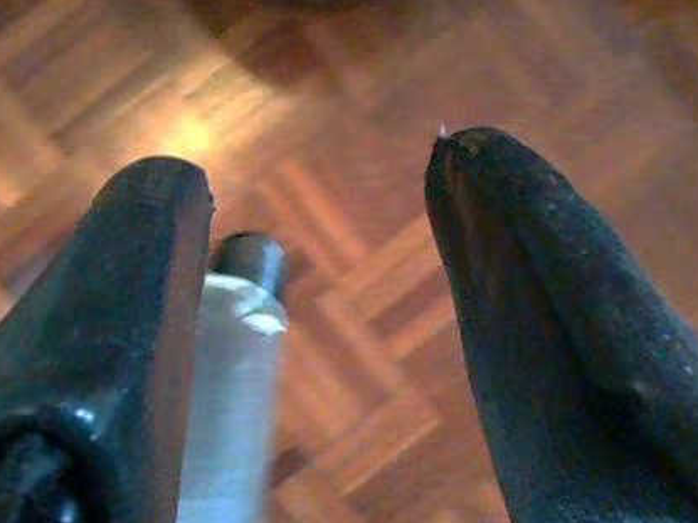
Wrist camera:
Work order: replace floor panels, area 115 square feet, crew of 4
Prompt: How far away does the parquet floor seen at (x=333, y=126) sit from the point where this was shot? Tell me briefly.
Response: Roughly 637 mm from the viewpoint.

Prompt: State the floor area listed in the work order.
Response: The listed floor area is 115 square feet.

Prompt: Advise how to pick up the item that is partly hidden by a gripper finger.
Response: Center the open fingers over its pale body, then close them gently from both sides.

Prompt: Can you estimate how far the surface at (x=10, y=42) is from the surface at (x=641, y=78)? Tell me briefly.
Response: ~600 mm

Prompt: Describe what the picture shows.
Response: Two dark gripper fingers reach over a wooden floor, with a pale, silvery item with a dark end partly hidden beside the left finger.

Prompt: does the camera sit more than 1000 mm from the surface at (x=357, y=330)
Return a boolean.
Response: False

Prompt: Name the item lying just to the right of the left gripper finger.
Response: A pale silvery item with a dark end

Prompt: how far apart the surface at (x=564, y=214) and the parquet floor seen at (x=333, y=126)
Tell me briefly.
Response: It's about 580 mm.

